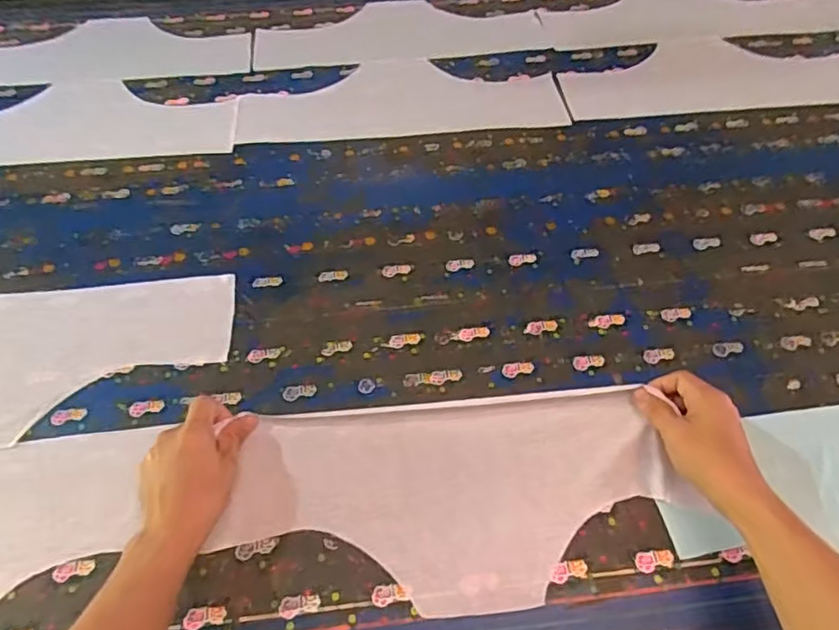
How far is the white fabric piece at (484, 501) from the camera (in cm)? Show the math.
Opposite edges: (206, 549), (705, 504)
Physical size ≈ 44.3 cm
Size in pixels = sqrt((705 - 206)^2 + (549 - 504)^2) = 501 px
Focal length ≈ 600 px
Distance = focal length * physical size / size in pixels = 600 * 44.3 / 501 = 53.1 cm
